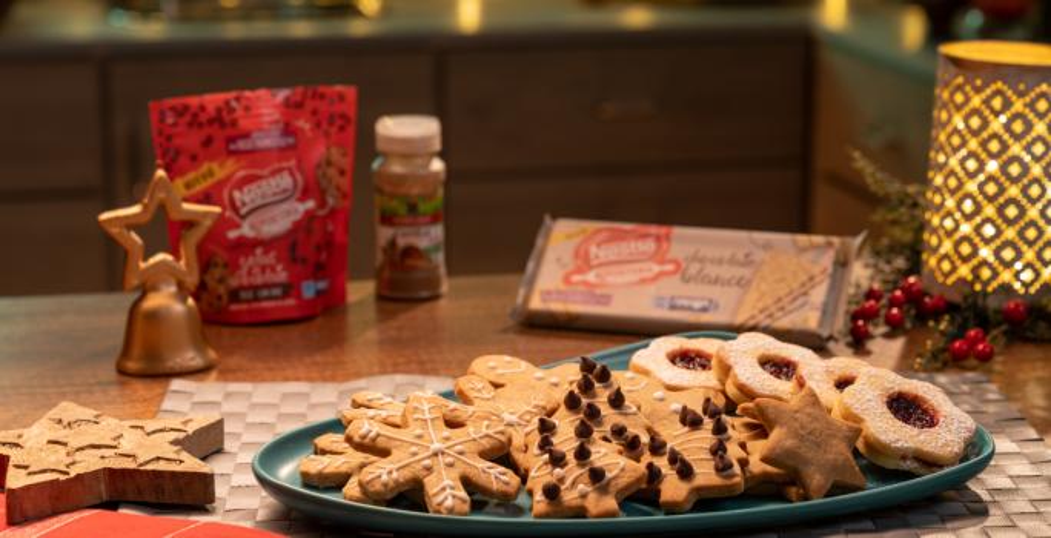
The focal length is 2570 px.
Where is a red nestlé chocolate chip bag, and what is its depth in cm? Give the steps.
Position in the image: (266, 194)
Edge pixels: (248, 92), (285, 317)
Span in pixels = √((285 − 248)² + (317 − 92)²) = 228 px
Real span ≈ 13.7 cm
Distance from the camera = focal length × real span / span in pixels = 2570 × 13.7 / 228 = 154.4 cm
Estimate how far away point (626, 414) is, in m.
1.277
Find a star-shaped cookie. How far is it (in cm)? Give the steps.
Position in the image: (810, 443)
Edge pixels: (758, 398), (862, 488)
Span in pixels = √((862 − 758)² + (488 − 398)²) = 138 px
Real span ≈ 6.7 cm
Distance from the camera = focal length × real span / span in pixels = 2570 × 6.7 / 138 = 124.8 cm
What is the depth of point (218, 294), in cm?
154.9
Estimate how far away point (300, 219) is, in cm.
156.0
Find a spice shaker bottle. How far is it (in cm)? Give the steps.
Position in the image: (409, 208)
Edge pixels: (407, 116), (412, 298)
Span in pixels = √((412 − 407)² + (298 − 116)²) = 182 px
Real span ≈ 11.3 cm
Distance from the camera = focal length × real span / span in pixels = 2570 × 11.3 / 182 = 159.6 cm
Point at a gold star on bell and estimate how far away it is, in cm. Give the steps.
Position in the image: (162, 285)
Edge pixels: (159, 168), (165, 374)
Span in pixels = √((165 − 159)² + (374 − 168)²) = 206 px
Real span ≈ 11.6 cm
Distance from the camera = focal length × real span / span in pixels = 2570 × 11.6 / 206 = 144.7 cm
